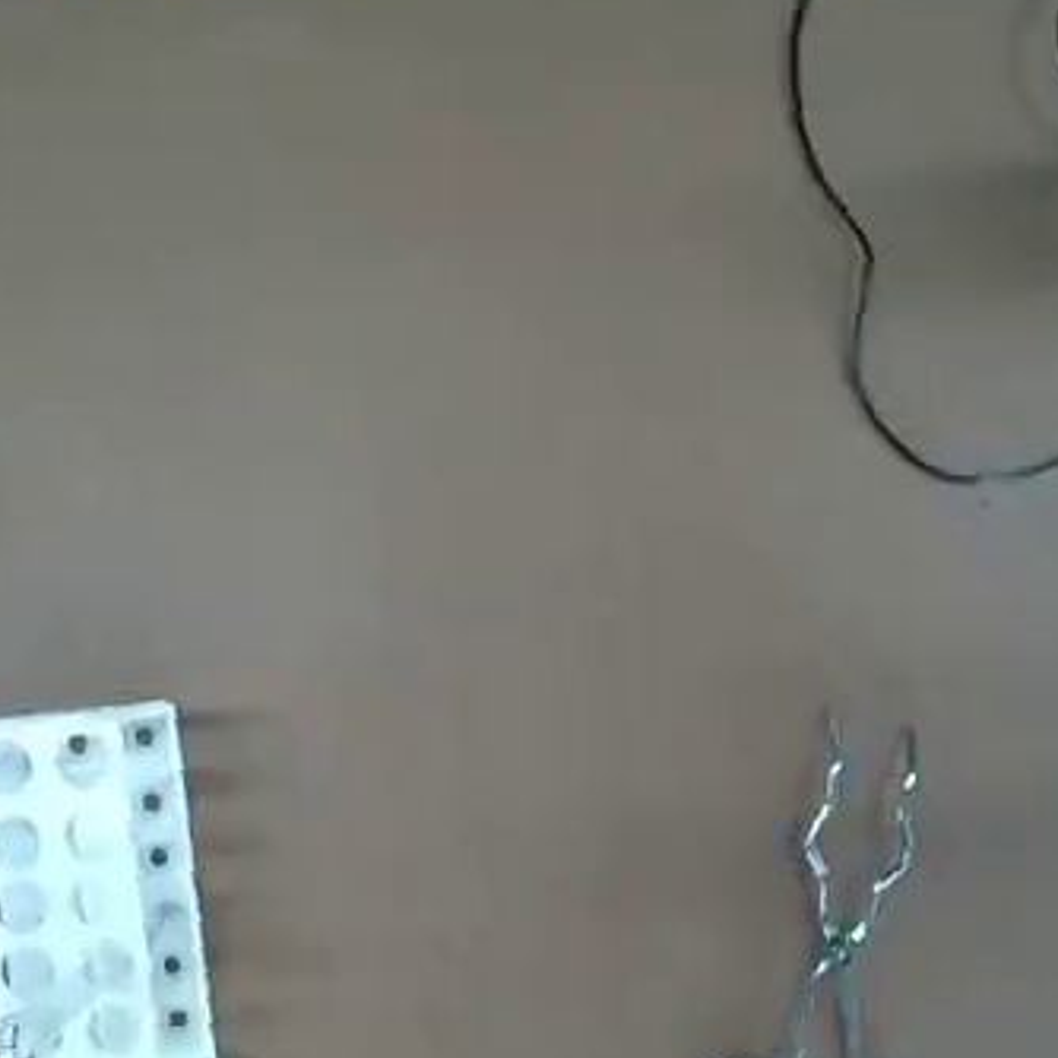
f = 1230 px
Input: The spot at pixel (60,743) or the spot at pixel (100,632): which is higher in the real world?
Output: the spot at pixel (60,743)
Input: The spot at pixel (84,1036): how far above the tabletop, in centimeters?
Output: 9.8 cm
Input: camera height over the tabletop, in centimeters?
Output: 61.4 cm
